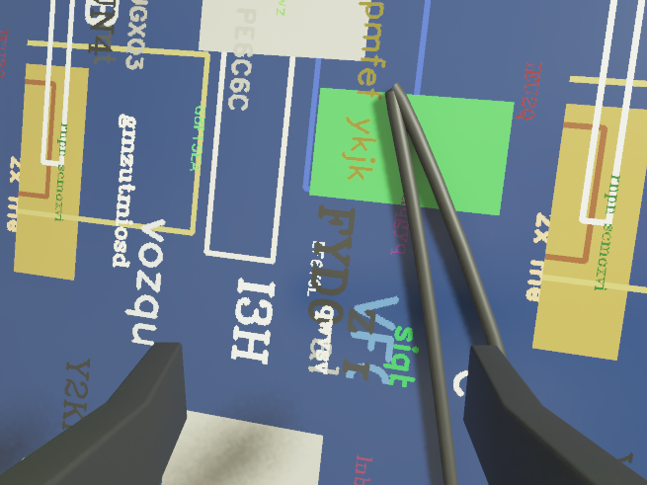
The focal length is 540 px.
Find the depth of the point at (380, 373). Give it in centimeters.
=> About 20.3cm from the camera.
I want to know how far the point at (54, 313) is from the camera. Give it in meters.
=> Its depth is about 0.228m.
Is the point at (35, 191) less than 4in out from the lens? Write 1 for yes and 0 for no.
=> 0
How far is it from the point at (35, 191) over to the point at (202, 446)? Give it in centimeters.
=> roughly 12.6cm
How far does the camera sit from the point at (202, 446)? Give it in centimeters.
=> Roughly 21.9cm.
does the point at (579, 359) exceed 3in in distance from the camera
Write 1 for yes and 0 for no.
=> 1
